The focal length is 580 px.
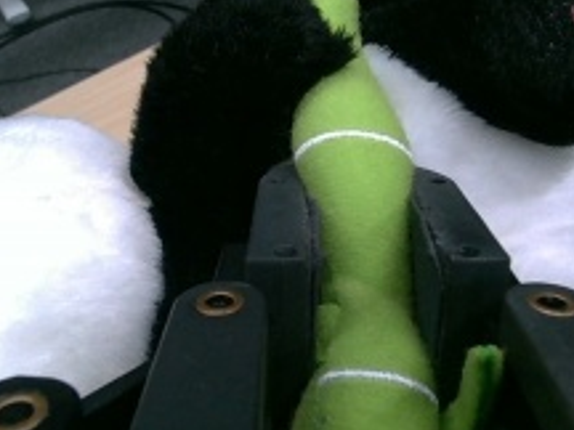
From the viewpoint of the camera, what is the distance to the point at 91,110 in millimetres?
498

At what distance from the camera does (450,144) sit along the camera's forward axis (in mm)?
113

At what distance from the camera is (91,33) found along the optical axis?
161.6 centimetres

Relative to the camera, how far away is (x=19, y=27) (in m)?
1.644

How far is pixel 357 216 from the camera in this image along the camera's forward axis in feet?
0.299

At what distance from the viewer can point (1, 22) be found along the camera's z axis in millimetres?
1664

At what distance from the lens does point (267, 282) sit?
0.075m
